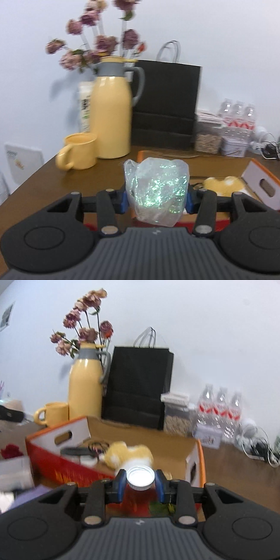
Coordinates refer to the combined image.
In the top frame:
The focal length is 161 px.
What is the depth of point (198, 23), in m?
0.547
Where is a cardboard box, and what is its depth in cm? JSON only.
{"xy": [264, 182], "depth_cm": 34.2}
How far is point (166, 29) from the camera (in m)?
0.567
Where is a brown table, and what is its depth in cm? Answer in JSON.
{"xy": [51, 185], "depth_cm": 31.8}
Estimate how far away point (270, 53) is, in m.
0.566
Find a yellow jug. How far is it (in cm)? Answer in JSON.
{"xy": [112, 116], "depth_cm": 44.9}
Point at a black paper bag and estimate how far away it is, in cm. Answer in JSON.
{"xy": [166, 101], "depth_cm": 57.4}
